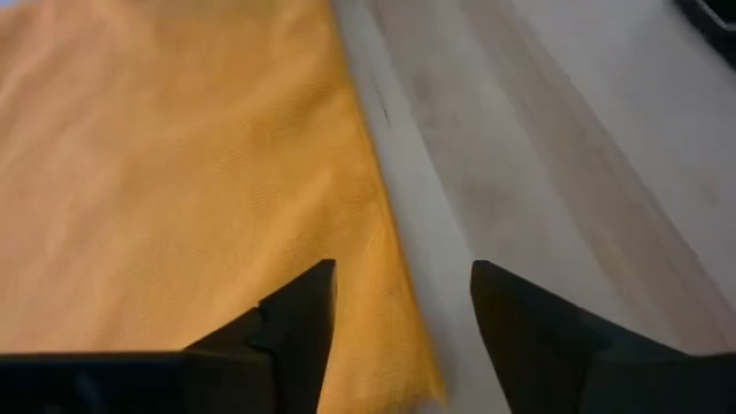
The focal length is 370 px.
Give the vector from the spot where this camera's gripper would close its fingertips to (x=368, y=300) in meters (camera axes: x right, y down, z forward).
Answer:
(-0.011, 0.016, 0.038)

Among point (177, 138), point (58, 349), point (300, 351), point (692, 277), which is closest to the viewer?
point (300, 351)

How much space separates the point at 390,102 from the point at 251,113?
2.80 inches

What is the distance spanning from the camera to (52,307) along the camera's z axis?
16.5 cm

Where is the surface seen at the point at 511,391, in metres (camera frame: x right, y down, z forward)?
(0.031, 0.040, 0.083)

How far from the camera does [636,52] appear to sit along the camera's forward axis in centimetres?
17.5

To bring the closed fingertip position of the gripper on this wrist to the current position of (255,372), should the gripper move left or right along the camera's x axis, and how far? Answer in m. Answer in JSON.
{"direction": "left", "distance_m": 0.026}

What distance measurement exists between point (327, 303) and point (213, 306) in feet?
0.286

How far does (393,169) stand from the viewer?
6.63 inches

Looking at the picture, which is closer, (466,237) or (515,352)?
(515,352)

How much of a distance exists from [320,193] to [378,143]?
0.036 m

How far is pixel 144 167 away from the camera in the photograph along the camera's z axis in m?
0.187

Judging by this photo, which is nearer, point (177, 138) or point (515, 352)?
point (515, 352)

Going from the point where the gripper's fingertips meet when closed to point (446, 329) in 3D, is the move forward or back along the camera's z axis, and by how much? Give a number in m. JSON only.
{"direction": "forward", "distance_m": 0.031}

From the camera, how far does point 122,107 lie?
0.204m

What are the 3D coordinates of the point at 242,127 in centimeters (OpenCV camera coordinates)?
(-6.5, -4.2, 18.8)

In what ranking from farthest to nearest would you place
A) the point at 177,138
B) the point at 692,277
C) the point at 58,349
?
the point at 177,138
the point at 58,349
the point at 692,277

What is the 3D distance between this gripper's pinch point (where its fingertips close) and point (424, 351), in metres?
0.045

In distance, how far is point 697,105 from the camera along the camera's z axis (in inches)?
6.35

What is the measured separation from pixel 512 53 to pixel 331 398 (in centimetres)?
17.6

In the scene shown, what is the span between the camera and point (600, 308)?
13.7 centimetres

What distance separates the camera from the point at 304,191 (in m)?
0.169

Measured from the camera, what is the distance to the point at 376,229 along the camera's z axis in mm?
158

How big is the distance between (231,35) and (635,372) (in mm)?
235

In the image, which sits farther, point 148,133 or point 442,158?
point 148,133

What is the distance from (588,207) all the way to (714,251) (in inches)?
1.81

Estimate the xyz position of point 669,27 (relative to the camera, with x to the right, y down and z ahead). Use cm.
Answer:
(14.4, -8.9, 17.7)
